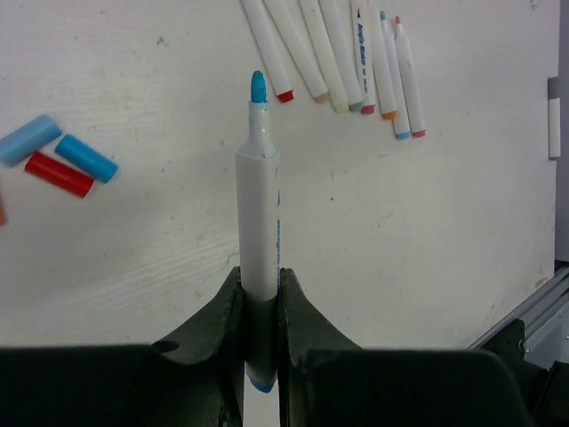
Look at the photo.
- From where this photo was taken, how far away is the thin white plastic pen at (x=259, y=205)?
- I'd say 0.09 m.
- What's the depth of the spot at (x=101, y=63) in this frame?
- About 0.19 m from the camera.
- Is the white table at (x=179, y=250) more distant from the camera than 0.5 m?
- no
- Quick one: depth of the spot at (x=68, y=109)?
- Depth: 0.19 m.
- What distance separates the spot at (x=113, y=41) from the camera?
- About 0.19 m.
